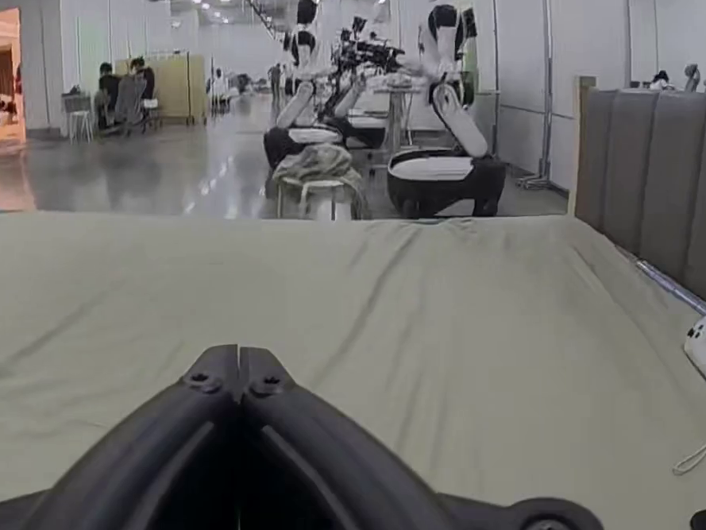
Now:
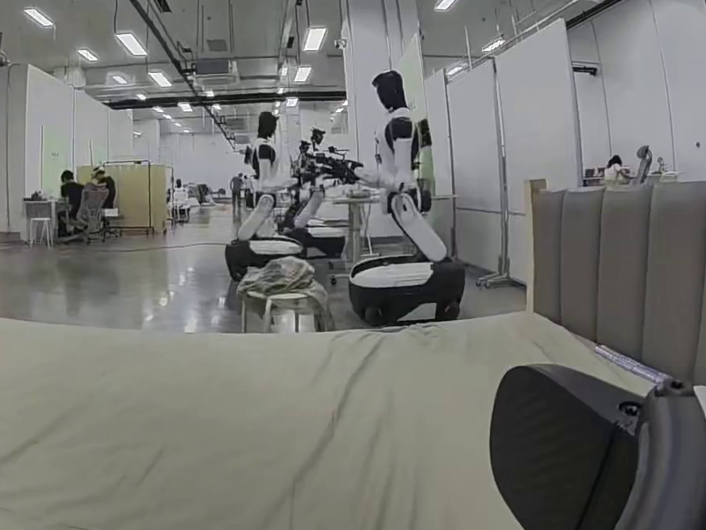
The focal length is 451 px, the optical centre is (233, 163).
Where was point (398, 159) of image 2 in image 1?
[441, 47]
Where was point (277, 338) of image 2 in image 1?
[313, 225]
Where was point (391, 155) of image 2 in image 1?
[434, 43]
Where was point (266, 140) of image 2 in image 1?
[306, 26]
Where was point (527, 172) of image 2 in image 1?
[577, 71]
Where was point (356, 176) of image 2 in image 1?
[398, 63]
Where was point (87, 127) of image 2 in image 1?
[125, 20]
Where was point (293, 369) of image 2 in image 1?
[327, 255]
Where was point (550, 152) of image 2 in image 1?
[597, 59]
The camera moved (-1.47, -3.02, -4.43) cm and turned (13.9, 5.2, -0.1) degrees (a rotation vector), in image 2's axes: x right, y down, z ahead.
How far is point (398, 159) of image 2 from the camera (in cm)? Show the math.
In image 1: (441, 47)
Lens distortion: too large to triangulate
Estimated depth ≈ 255.3 cm
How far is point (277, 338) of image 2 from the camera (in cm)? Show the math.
In image 1: (313, 225)
Lens distortion: too large to triangulate
Estimated depth ≈ 111.3 cm
